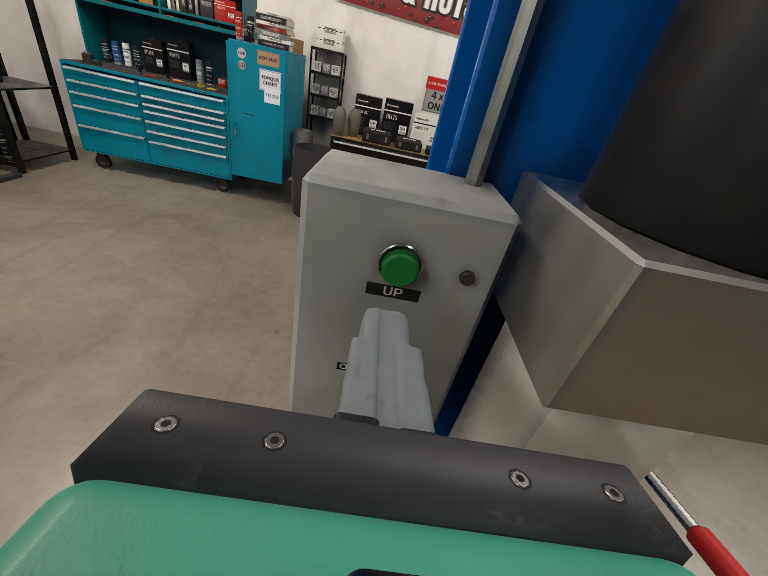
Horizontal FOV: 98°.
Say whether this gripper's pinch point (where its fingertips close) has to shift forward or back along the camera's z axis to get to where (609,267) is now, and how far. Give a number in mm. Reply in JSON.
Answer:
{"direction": "forward", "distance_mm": 32}

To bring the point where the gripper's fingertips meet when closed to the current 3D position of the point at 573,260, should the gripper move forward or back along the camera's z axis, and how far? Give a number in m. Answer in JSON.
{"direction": "forward", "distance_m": 0.067}

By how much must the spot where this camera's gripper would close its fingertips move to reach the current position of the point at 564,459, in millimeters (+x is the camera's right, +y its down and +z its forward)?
(42, 20, -87)

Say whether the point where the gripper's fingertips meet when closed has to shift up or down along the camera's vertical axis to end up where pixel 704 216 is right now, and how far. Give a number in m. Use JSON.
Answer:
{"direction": "up", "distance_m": 0.059}

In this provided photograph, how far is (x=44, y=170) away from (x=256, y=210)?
2.108 meters

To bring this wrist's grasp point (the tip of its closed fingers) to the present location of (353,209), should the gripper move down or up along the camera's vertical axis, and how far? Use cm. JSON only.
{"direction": "up", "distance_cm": 8.2}

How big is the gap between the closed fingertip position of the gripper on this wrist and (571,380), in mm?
142

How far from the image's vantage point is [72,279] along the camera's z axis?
2152 mm

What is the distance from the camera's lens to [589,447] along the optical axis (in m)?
0.275

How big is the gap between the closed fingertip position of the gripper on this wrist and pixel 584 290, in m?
0.138

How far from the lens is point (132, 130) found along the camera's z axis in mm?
3445

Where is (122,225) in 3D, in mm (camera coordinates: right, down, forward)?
(-2181, -521, 2812)

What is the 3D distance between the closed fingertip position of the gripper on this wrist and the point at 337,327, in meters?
0.177

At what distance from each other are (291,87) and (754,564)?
450.4 centimetres

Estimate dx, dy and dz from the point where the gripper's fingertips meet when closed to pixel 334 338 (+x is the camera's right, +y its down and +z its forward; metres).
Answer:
(-0.050, 0.032, 0.178)

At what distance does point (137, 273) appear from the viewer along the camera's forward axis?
2.327 meters

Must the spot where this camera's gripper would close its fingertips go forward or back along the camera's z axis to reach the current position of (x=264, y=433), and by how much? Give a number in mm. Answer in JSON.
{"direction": "back", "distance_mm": 97}

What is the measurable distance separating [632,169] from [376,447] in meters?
0.245

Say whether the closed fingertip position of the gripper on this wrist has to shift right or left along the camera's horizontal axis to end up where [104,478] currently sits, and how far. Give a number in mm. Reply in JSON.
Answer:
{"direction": "left", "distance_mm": 45}

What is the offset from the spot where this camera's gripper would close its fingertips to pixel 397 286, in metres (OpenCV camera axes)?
(0.012, -0.021, 0.125)
